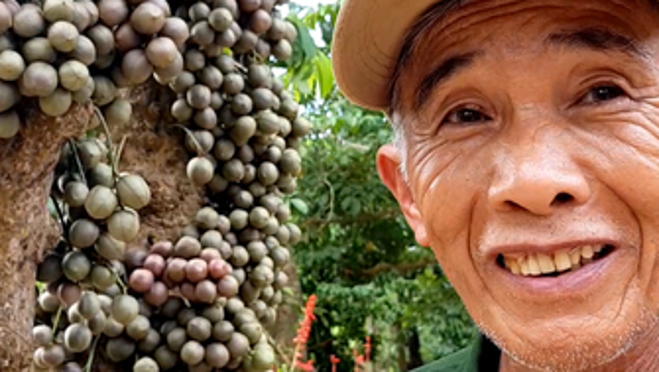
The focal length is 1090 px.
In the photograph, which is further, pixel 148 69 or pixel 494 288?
pixel 148 69

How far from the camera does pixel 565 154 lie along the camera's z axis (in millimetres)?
1327

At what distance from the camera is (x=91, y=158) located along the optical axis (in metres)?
1.82

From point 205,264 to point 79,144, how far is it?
1.32 feet

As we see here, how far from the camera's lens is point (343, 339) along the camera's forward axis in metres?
12.6

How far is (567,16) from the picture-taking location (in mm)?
1357

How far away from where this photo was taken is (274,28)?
235 cm

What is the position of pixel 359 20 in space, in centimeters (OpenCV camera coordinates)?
(4, -23, 152)

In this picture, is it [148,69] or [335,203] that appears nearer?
[148,69]

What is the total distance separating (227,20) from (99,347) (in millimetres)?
690

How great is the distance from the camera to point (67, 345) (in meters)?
2.09

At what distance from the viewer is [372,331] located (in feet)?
42.2

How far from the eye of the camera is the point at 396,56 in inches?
62.2

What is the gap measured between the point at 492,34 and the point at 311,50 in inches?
70.9

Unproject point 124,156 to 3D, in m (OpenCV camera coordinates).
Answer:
(-0.42, -0.06, 2.25)

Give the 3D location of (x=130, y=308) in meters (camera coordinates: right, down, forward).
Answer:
(-0.35, 0.21, 1.88)

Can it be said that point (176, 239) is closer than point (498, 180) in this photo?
No

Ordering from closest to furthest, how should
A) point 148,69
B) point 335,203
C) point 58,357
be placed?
point 148,69 → point 58,357 → point 335,203

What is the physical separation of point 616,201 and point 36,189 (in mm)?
834

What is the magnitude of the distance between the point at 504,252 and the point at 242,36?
3.45 ft

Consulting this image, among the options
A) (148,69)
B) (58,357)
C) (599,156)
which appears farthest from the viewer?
(58,357)

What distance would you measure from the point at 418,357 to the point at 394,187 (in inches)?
523

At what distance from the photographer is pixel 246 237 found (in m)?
2.30
